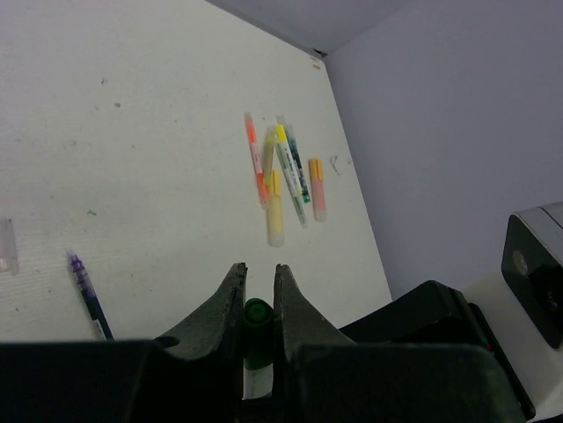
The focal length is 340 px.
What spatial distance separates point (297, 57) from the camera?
2.338ft

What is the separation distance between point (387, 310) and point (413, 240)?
2.132ft

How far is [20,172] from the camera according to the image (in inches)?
11.07

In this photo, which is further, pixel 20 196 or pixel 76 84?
pixel 76 84

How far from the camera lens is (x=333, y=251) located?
62.0cm

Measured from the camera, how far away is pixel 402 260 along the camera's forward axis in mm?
785

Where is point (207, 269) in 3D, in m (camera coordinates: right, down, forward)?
(-0.093, 0.064, 0.399)

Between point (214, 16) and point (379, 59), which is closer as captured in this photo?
point (214, 16)

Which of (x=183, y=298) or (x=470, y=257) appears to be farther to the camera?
(x=470, y=257)

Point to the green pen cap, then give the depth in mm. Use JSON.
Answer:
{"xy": [257, 317], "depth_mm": 119}

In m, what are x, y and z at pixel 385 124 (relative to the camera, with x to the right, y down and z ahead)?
(0.228, -0.206, 0.790)

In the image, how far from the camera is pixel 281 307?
96 millimetres

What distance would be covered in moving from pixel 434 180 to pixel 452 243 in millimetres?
140

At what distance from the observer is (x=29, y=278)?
0.874 ft

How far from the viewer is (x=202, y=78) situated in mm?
477

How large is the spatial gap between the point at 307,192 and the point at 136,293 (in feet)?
1.109

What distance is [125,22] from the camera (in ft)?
1.318

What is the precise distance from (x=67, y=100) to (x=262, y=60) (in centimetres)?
36.6
